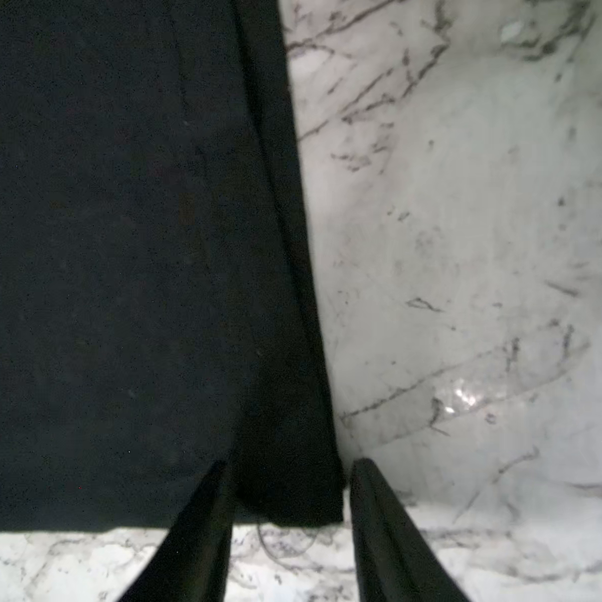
Q1. how much do we translate the arm in the plane perpendicular to the gripper's axis to target the black cloth @ (70, 308)
A1. Adjust 68 millimeters to the left and 39 millimeters up.

Q2. remaining gripper advance to the black cloth @ (70, 308)?
A2. I'd say 25 millimeters.

